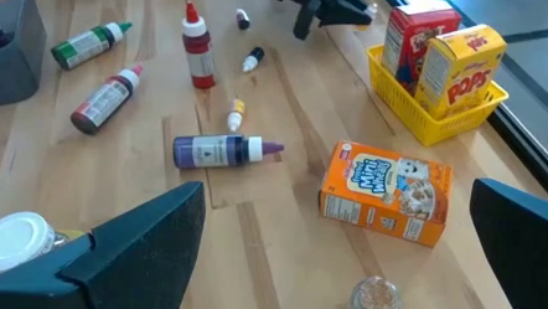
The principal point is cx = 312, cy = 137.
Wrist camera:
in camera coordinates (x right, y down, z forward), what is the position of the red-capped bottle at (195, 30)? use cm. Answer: (-13.9, -12.2, 48.9)
